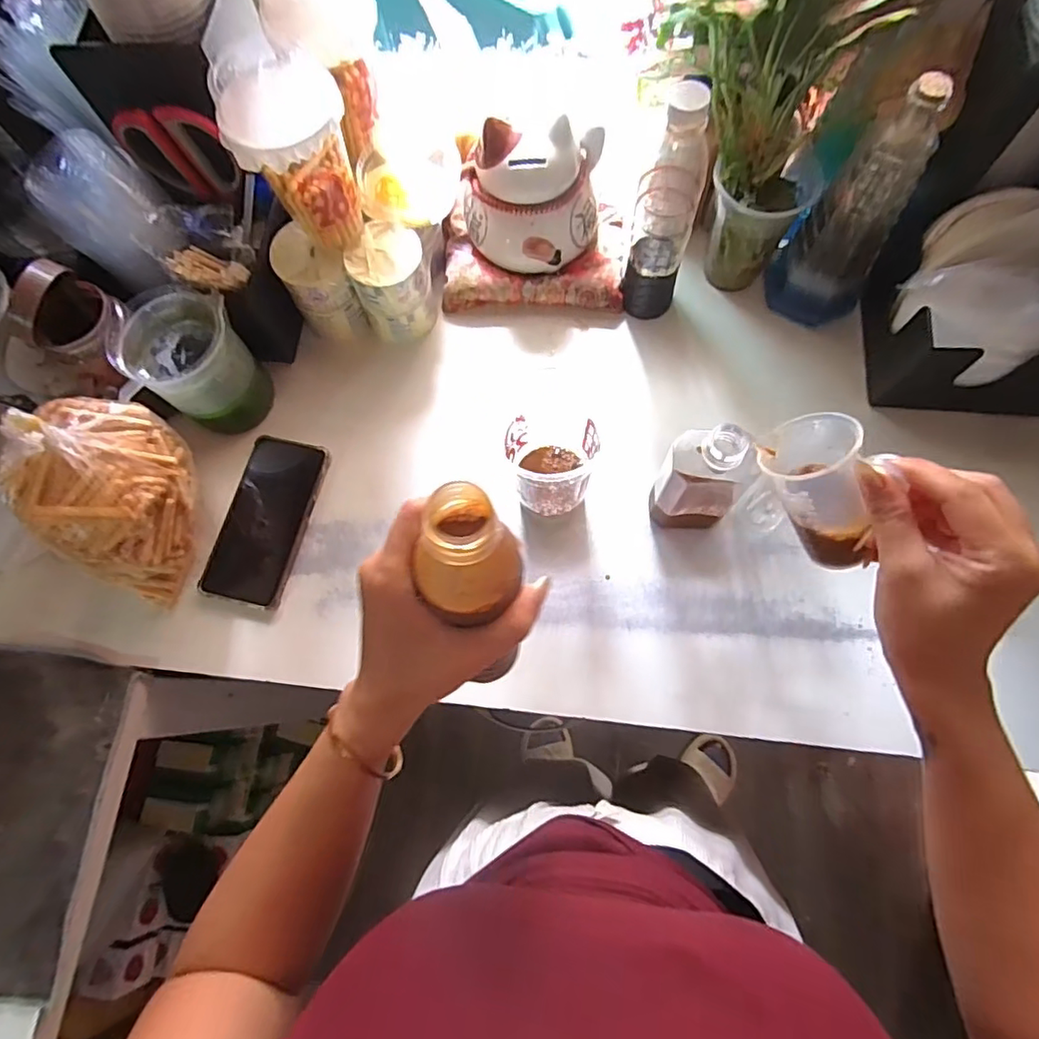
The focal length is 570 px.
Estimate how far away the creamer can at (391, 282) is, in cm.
58.9
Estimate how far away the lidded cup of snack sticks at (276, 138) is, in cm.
48.6
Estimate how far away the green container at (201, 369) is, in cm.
55.3
